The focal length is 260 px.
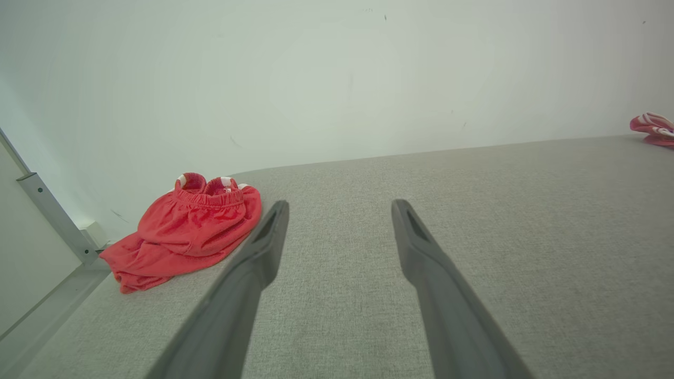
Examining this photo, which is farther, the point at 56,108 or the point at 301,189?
the point at 56,108

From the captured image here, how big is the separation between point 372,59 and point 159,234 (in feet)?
1.72

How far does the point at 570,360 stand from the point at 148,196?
36.24 inches

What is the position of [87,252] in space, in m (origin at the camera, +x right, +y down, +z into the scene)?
(-0.753, 0.157, 0.743)

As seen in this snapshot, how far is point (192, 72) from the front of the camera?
577 millimetres

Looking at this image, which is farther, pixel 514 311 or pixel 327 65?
pixel 327 65

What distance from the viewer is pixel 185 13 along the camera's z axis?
526mm

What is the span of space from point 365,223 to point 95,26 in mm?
753

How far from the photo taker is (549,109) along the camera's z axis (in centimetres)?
58.9

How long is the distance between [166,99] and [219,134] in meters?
0.15

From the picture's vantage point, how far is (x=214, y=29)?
538 mm

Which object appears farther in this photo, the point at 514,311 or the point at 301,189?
the point at 301,189

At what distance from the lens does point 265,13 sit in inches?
20.61

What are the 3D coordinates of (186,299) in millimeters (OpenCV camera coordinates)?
(-148, 97, 248)

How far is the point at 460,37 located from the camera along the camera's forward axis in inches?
20.83

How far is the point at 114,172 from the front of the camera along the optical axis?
70.3cm

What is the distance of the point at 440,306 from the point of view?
2.78 inches
